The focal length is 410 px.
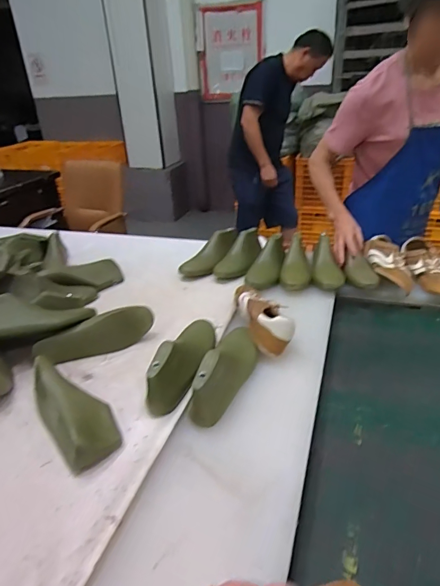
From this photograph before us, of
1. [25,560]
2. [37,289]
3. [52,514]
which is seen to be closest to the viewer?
[25,560]

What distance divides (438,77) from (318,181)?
1.364 feet

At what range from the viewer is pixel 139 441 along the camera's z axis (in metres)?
0.700

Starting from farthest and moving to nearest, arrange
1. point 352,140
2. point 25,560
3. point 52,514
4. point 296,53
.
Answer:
point 296,53
point 352,140
point 52,514
point 25,560

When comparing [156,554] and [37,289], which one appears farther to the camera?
[37,289]

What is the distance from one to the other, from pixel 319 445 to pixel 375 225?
0.828 m

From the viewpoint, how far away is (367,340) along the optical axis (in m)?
1.005

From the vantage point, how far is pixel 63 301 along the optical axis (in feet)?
3.271

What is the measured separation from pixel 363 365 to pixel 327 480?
12.45 inches

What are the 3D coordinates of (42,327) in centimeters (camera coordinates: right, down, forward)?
(-38.8, 7.5, 88.7)

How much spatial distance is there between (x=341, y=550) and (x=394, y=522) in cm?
10.0

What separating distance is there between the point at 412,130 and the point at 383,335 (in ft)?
2.003

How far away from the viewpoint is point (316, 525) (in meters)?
0.606

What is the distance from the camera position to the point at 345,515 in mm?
623

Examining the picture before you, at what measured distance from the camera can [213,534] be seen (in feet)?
1.884

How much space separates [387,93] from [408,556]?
44.17 inches

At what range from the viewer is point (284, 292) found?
113.4cm

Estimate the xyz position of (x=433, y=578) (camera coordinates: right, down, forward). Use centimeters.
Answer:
(28.3, 38.0, 54.0)

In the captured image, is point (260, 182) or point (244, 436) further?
point (260, 182)

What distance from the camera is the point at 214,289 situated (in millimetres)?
1193

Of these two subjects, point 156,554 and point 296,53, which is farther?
point 296,53

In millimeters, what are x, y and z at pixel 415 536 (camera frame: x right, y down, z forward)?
(284, 355, 592)

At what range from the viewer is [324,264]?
1.192 meters
